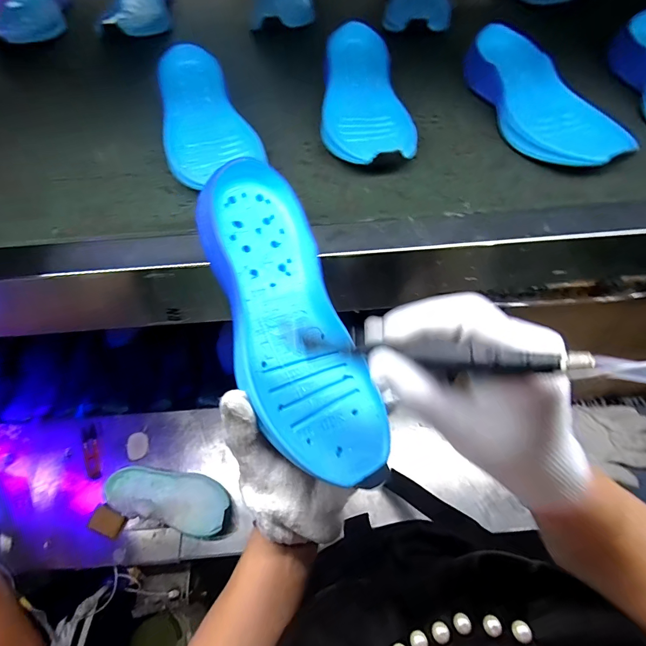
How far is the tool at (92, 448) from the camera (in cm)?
63.9
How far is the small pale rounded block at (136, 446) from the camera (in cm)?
64.1
